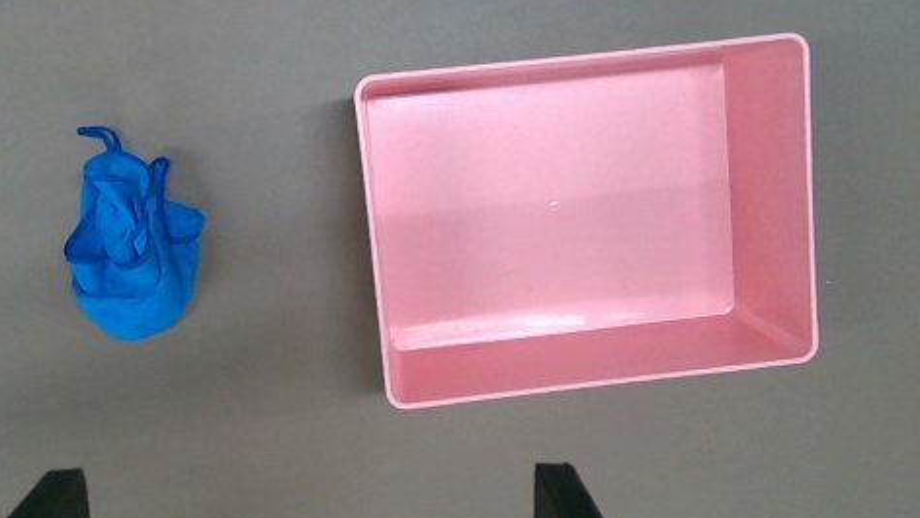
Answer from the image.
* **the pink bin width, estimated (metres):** 0.333
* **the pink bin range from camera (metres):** 0.634
